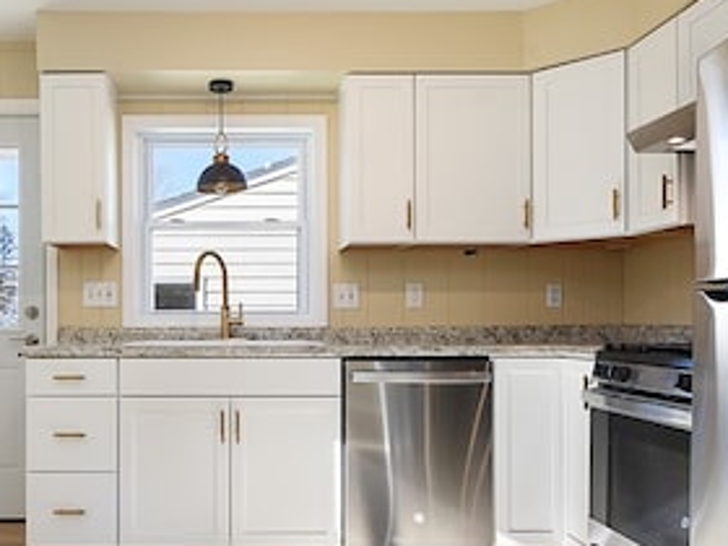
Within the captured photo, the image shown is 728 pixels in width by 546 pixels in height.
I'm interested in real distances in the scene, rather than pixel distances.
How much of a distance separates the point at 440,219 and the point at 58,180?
5.43 feet

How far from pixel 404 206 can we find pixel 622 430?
1347 millimetres

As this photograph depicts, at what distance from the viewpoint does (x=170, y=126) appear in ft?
12.1

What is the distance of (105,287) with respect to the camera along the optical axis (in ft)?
11.7

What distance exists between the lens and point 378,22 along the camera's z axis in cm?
352

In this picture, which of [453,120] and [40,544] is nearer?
[40,544]

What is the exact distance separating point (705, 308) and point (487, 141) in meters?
1.87

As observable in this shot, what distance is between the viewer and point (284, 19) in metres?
3.43

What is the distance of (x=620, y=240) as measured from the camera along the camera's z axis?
11.4 ft

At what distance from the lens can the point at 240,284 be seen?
3714 millimetres

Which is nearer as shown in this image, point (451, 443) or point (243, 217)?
point (451, 443)

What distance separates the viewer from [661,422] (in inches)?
92.1

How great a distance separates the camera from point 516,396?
3.15m

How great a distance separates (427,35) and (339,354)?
1477mm

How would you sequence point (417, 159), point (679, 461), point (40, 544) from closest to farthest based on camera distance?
1. point (679, 461)
2. point (40, 544)
3. point (417, 159)

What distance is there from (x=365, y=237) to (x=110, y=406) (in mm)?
1313

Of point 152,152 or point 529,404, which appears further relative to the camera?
point 152,152

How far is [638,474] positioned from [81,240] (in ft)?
7.58

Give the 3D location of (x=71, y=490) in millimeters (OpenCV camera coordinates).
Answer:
(-1160, 860, 2877)

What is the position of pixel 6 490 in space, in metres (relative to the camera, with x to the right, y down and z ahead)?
(-1.76, 1.07, 3.53)

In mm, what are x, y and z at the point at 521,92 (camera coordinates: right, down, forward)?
(644, -761, 3544)

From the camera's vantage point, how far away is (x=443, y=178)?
11.4ft

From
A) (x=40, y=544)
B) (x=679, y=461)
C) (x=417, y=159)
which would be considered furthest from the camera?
(x=417, y=159)
